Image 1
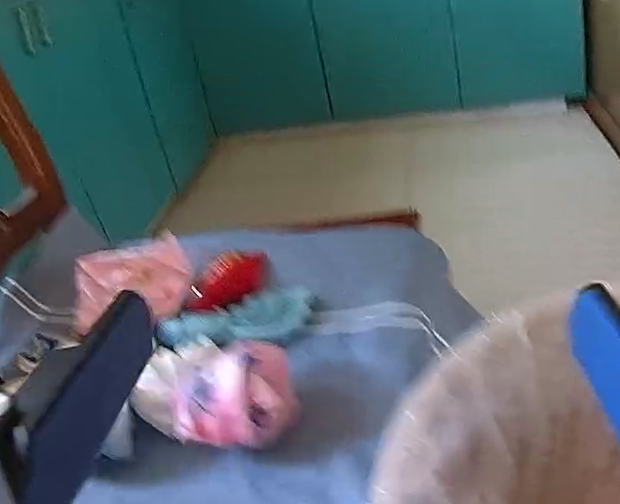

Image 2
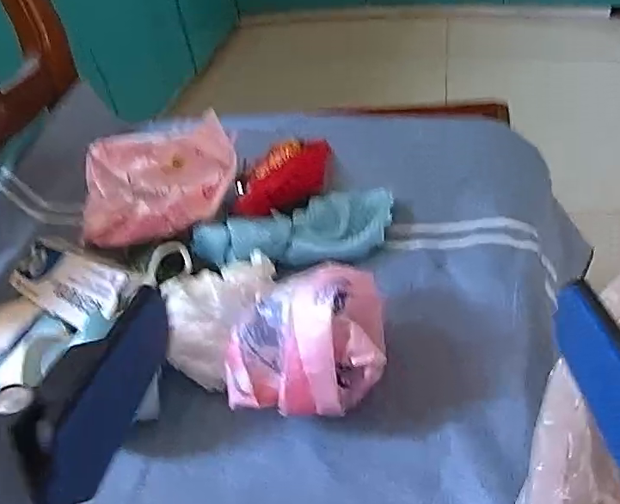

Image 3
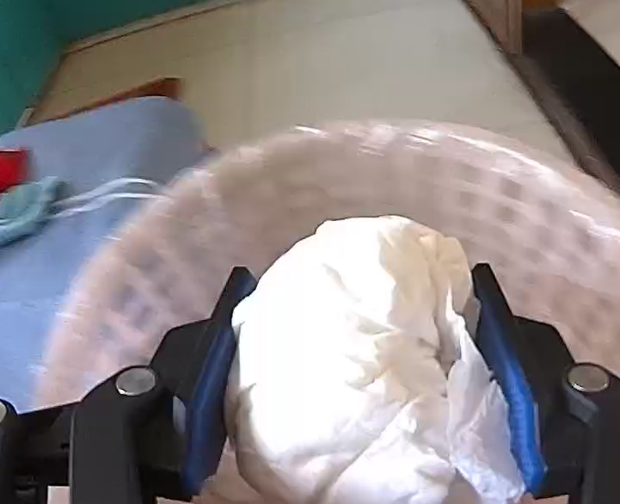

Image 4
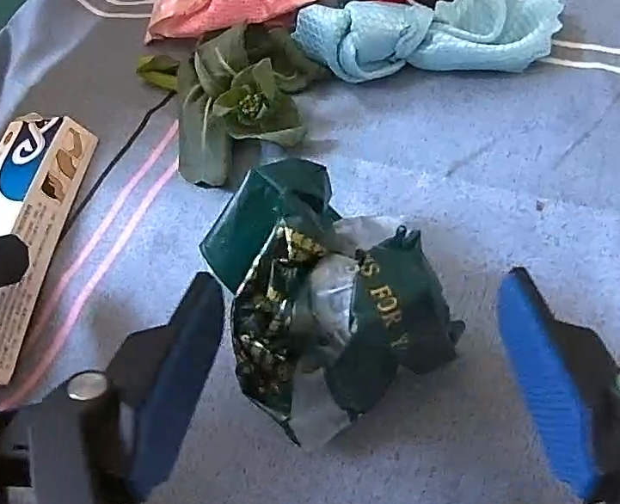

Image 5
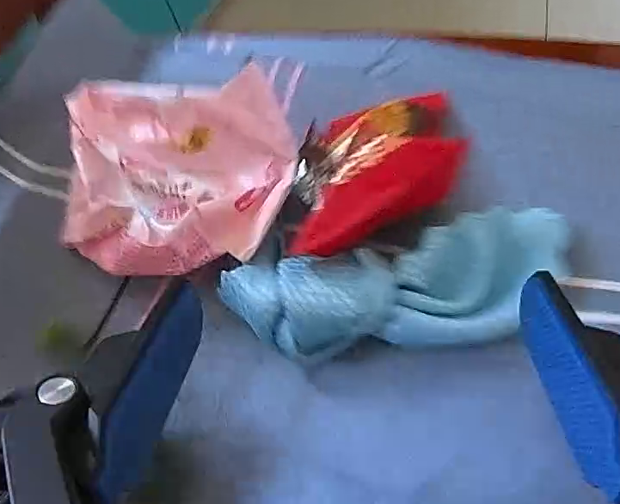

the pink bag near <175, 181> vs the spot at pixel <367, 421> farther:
The pink bag near <175, 181>.
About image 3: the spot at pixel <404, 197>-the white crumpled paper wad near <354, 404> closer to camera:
The white crumpled paper wad near <354, 404>.
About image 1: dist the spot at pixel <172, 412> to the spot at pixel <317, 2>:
5 ft.
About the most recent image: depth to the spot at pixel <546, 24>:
3 ft.
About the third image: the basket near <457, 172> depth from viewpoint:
1 ft.
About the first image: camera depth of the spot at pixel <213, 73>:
6 ft.
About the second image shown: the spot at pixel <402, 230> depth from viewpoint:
1 ft.
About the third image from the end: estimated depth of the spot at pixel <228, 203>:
1 ft.
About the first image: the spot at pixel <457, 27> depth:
5 ft.
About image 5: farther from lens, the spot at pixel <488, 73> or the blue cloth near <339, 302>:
The spot at pixel <488, 73>.
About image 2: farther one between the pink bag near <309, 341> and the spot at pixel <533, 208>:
The spot at pixel <533, 208>.
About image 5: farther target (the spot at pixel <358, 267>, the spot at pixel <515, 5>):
The spot at pixel <515, 5>.
